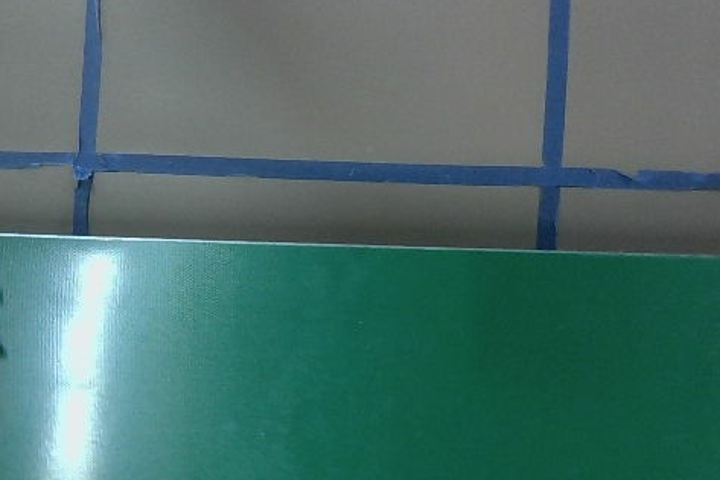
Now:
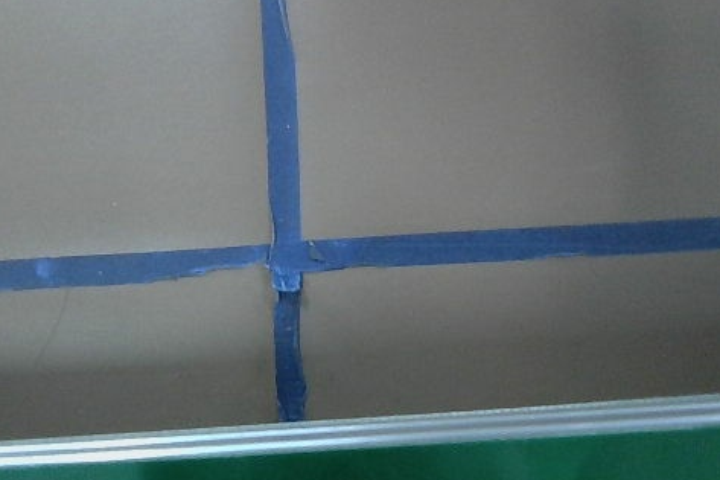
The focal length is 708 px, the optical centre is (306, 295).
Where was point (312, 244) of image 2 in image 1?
[100, 155]
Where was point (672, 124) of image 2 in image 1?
[317, 102]
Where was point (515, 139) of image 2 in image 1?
[224, 103]
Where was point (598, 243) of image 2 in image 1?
[266, 170]
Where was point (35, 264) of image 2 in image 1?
out of view
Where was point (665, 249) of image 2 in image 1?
[305, 177]
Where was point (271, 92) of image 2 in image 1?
[87, 62]
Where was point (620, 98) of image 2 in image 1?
[288, 83]
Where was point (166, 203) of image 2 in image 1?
[21, 123]
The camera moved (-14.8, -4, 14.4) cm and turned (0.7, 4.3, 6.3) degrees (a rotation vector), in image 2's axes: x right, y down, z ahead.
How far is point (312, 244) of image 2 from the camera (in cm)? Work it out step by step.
Match in image 1: (100, 155)
Lens distortion: small
Without the rotation = (100, 155) rotated by (-0.7, -4.3, -6.3) degrees = (27, 187)
Shift in x = 27 − 312 = -285 px
Pixels from centre = 27 − 306 = -279 px
Depth = (focal length × move right − pixels from centre × move ahead) / shift = (708 × (-14.8) − (-279) × 14.4) / (-285) = (-10478.4 − (-4017.6)) / (-285) = -6460.8 / (-285) = 22.7 cm
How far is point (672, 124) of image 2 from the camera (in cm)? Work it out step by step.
Match in image 1: (317, 102)
Lens distortion: small
Without the rotation = (317, 102) rotated by (-0.7, -4.3, -6.3) degrees = (243, 114)
Shift in x = 243 − 672 = -429 px
Pixels from centre = 243 − 306 = -63 px
Depth = (focal length × move right − pixels from centre × move ahead) / shift = (708 × (-14.8) − (-63) × 14.4) / (-429) = (-10478.4 − (-907.2)) / (-429) = -9571.2 / (-429) = 22.3 cm
